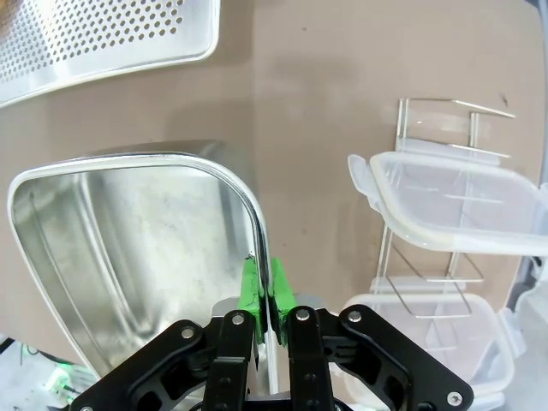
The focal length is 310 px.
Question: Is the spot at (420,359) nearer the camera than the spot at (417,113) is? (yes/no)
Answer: yes

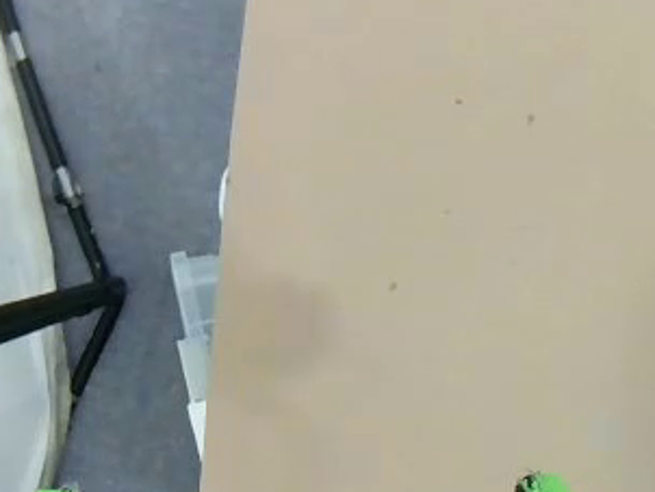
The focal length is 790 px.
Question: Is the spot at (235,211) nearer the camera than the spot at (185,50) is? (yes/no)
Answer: yes

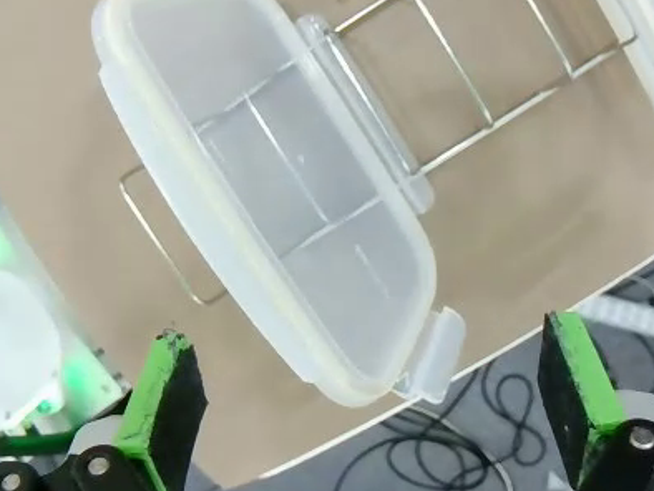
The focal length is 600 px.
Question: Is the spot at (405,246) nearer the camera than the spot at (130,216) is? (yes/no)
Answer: yes

